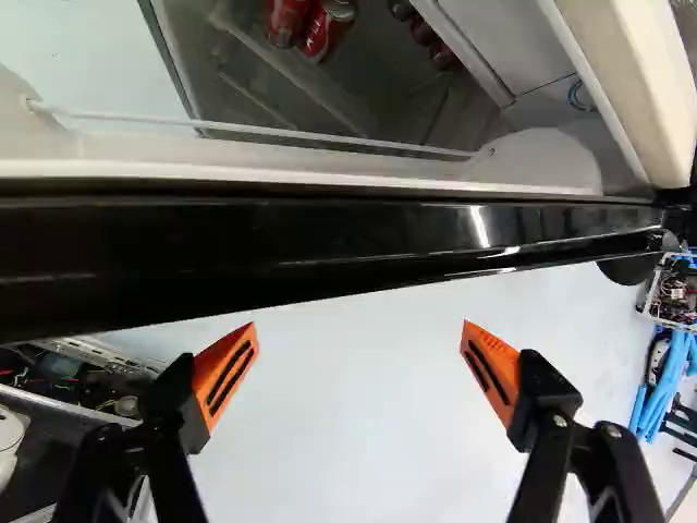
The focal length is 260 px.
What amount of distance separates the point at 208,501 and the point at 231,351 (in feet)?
3.66

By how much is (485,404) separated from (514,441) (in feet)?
5.29

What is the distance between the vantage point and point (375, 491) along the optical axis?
1.19 meters

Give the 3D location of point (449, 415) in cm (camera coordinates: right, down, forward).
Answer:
(46.4, 74.1, 132.9)

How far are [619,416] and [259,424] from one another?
3235 mm

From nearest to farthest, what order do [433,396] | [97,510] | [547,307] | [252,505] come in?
1. [97,510]
2. [252,505]
3. [433,396]
4. [547,307]

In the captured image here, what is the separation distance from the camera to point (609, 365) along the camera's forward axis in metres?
2.06

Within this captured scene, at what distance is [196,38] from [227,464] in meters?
1.13

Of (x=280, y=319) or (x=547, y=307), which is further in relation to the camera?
(x=547, y=307)

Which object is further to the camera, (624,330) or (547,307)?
(624,330)

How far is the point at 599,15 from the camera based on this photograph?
11.5 cm

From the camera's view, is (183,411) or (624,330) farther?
(624,330)

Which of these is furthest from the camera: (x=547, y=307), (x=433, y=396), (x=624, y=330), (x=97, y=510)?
(x=624, y=330)

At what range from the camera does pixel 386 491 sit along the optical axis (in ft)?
4.01

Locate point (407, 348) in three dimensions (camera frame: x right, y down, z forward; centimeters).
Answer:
(21.5, 33.6, 113.9)

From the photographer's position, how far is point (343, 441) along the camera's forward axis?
3.518 ft

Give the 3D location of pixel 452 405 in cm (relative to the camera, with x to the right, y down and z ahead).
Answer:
(48.0, 68.9, 132.7)

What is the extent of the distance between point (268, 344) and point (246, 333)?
771 mm

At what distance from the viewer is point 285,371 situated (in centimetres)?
91.3

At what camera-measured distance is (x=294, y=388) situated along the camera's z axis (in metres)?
0.94

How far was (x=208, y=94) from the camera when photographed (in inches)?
18.73

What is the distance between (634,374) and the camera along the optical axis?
2356 millimetres

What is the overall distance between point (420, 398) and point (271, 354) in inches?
29.51
